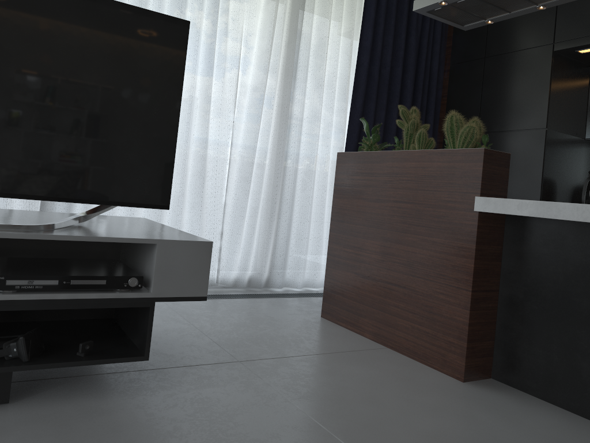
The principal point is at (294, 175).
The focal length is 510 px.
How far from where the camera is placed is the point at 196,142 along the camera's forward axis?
3320 millimetres

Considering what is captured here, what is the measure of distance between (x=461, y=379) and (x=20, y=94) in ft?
6.41

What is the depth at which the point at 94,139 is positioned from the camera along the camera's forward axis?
1725 mm

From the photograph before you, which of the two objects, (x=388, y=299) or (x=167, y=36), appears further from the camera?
(x=388, y=299)

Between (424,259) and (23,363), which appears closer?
(23,363)

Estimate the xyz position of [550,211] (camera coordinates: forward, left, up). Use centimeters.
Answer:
(180, -91, -13)

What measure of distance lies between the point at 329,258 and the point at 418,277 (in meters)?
0.70

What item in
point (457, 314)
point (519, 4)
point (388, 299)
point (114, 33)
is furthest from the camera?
point (519, 4)

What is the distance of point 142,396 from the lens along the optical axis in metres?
1.63

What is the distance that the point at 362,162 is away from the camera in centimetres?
278

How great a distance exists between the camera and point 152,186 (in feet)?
6.00

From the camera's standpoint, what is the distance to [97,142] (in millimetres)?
1728

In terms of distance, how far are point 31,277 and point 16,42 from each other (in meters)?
0.73

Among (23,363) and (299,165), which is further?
(299,165)

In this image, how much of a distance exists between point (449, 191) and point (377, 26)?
215 centimetres

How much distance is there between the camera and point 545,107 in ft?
11.6

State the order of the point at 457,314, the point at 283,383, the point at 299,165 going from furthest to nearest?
the point at 299,165
the point at 457,314
the point at 283,383

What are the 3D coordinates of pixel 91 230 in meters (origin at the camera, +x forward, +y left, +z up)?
(1.69, 0.68, -0.18)

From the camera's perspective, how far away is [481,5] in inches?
108

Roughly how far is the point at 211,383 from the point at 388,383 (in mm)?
687

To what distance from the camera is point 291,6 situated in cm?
369

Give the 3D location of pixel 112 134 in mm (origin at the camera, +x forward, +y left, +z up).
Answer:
(1755, 629, 144)

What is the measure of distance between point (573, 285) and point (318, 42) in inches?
98.3
